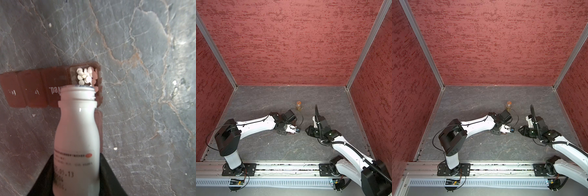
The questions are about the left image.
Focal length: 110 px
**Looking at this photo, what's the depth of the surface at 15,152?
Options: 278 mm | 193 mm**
193 mm

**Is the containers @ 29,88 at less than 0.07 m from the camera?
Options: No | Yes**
No

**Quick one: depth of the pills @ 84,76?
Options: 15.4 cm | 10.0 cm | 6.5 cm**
10.0 cm

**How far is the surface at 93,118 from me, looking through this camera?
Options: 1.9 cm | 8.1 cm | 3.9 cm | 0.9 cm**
8.1 cm

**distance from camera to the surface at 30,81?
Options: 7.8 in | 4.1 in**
4.1 in

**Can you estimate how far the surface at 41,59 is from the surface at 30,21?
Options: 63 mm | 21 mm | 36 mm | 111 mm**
36 mm

